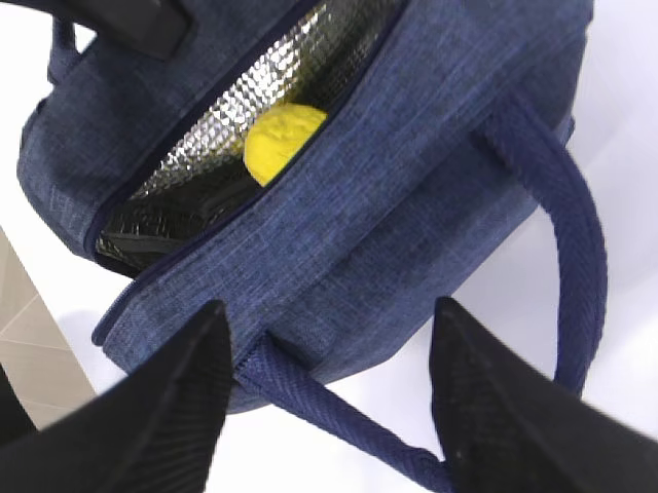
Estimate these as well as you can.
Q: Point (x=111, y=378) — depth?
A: 0.391 m from the camera.
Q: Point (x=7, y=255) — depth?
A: 1.400 m from the camera.
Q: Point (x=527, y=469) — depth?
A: 0.065 m from the camera.
